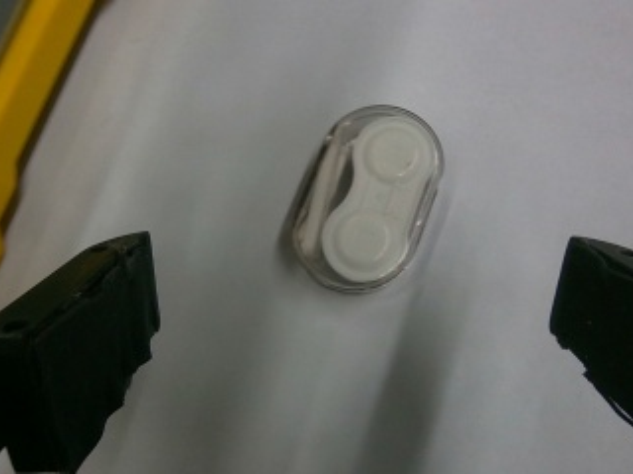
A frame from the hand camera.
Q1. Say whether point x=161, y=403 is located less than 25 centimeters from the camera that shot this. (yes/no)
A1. yes

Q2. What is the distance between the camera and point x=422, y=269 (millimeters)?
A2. It's 149 millimeters away.

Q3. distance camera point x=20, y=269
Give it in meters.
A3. Around 0.165 meters.

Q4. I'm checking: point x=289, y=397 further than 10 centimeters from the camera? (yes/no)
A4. yes

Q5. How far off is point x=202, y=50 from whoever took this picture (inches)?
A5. Somewhere near 7.0 inches.

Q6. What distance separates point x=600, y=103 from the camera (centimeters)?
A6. Its depth is about 15.6 centimeters.

